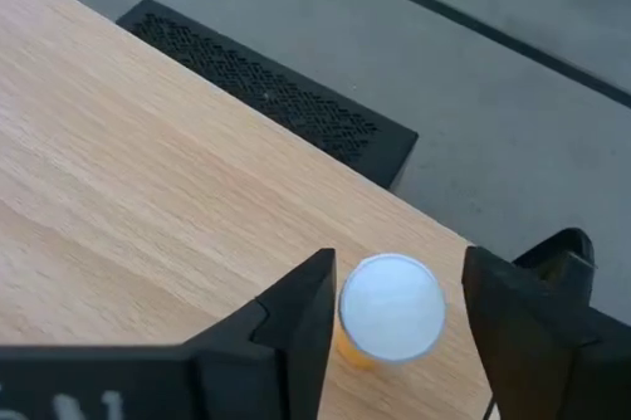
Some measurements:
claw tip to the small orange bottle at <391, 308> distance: 0.6 inches.
